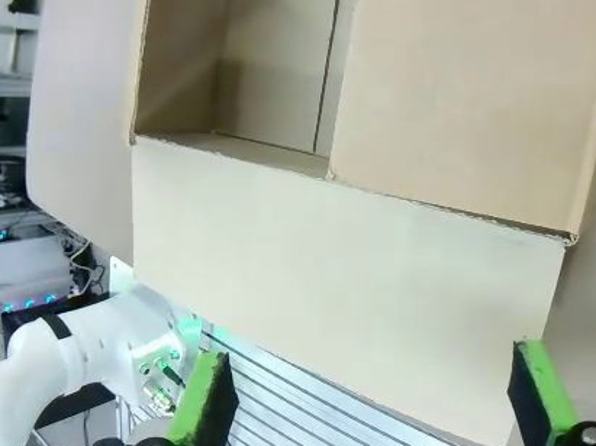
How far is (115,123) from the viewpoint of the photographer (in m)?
0.597

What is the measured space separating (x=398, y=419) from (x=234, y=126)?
0.370 metres

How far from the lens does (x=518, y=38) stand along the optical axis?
0.208 meters

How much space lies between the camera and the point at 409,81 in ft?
0.749

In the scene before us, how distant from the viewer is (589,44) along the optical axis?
0.198 m

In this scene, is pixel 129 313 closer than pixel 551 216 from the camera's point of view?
No

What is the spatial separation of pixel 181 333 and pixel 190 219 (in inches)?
15.97

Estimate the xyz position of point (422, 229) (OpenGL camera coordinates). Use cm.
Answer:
(6.7, -0.4, -27.6)

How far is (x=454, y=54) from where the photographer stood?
0.219 m

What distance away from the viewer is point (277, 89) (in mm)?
440

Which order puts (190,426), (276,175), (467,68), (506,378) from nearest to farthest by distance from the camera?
(190,426), (467,68), (506,378), (276,175)

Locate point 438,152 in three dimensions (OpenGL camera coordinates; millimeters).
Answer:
(64, 32, -232)

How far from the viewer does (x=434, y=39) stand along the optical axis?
0.220 meters

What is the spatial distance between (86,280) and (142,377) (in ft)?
5.584

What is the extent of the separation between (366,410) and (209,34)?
0.450 meters

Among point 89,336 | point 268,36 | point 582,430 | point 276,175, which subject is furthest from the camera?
point 89,336

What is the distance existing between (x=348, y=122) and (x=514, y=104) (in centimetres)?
7.7

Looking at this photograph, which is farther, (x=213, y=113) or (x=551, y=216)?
(x=213, y=113)

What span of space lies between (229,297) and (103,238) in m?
0.326

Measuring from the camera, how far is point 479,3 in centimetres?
21.0

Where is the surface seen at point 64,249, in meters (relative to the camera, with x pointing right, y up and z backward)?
(-1.059, -0.123, -2.219)

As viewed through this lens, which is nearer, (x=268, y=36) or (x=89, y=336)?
(x=268, y=36)

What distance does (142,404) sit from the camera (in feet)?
2.512
